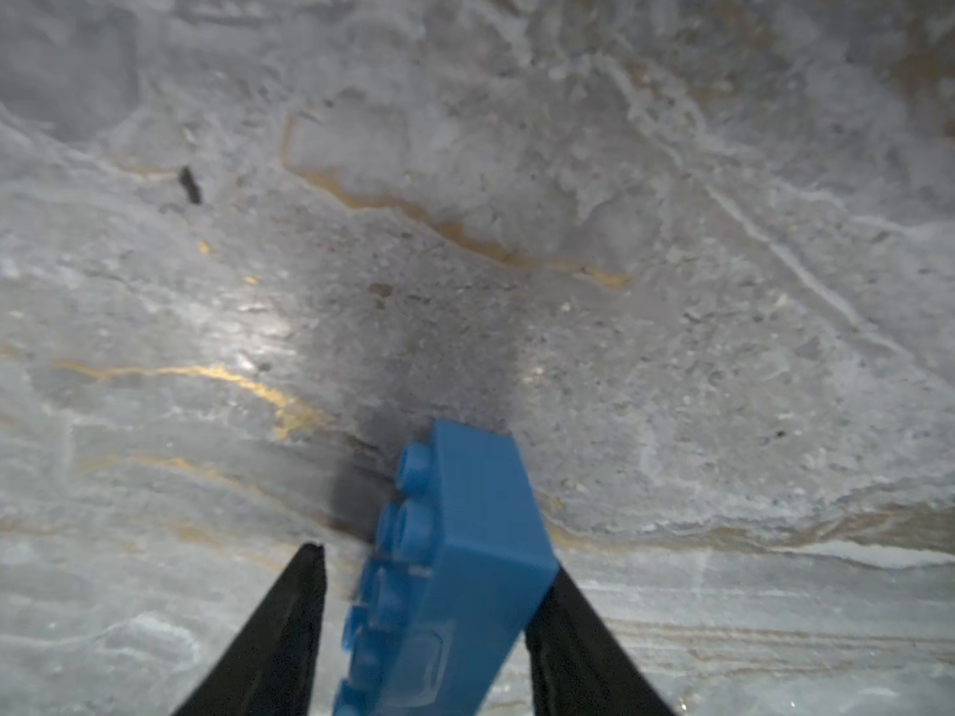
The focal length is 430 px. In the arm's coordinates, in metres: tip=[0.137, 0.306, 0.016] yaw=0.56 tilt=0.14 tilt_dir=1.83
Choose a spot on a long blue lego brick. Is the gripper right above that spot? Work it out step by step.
Long blue lego brick: pixel (456, 545)
Going straight down, the gripper lands at: (430, 568)
Gap right in the picture ~ 0.004 m
Gap up in the picture ~ 0.025 m
Picture right, in the arm's axes = (cos(yaw), sin(yaw)) = (cos(0.56), sin(0.56)) = (0.847, 0.531)
Picture up, in the arm's axes = (-sin(yaw), cos(yaw)) = (-0.531, 0.847)
Move = gap right * picture right + gap up * picture up = 0.004 * (0.847, 0.531) + 0.025 * (-0.531, 0.847) = (-0.010, 0.023) m
Goal = tip + move = (0.137, 0.306) + (-0.010, 0.023) = (0.127, 0.329) m
Length of the move = sqrt((-0.010)**2 + 0.023**2) = 0.025 m
Lined up (within 0.02 m)? 0.025 >= 0.02, so no
